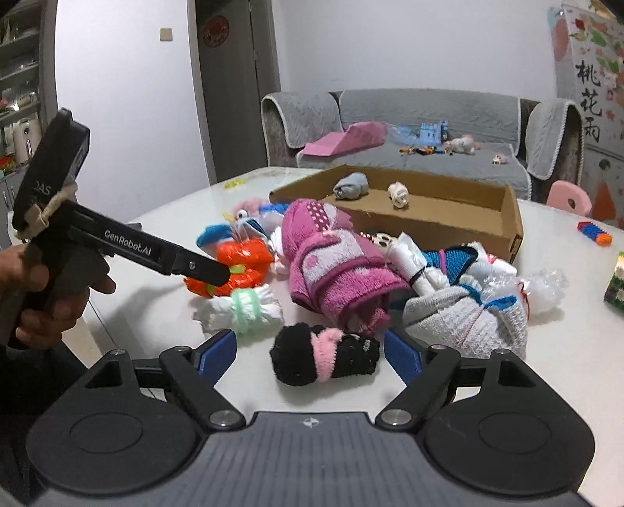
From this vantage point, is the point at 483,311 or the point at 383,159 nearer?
the point at 483,311

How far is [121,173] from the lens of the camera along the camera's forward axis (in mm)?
1232

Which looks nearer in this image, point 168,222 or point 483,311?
point 483,311

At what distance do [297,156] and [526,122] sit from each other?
1.301 m

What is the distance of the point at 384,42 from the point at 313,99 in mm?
666

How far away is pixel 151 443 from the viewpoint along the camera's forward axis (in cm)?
4.3

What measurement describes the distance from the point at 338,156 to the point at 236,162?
1.412 meters

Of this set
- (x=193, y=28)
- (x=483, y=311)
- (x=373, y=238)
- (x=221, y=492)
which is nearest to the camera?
(x=221, y=492)

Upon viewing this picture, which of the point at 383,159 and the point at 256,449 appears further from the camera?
the point at 383,159

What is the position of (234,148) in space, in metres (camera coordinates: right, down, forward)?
(-0.665, -1.041, 2.378)

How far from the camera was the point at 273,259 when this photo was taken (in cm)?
30.5

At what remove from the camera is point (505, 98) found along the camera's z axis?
1.137 m

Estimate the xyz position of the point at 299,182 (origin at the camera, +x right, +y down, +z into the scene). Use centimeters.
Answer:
(-1.6, -13.3, 45.0)

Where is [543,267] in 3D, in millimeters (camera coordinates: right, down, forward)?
(276, 1, 263)

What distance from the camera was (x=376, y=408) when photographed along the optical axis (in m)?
0.162

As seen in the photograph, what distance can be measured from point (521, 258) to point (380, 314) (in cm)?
23.3

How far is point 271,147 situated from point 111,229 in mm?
1557

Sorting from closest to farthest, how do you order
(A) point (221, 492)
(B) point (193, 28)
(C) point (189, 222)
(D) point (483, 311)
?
(A) point (221, 492) → (D) point (483, 311) → (C) point (189, 222) → (B) point (193, 28)

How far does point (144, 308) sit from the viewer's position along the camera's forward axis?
0.911 ft

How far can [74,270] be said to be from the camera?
0.533 ft

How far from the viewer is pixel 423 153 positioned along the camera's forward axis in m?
1.221

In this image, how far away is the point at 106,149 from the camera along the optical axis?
1.116 m

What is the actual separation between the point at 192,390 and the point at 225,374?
14.1 cm
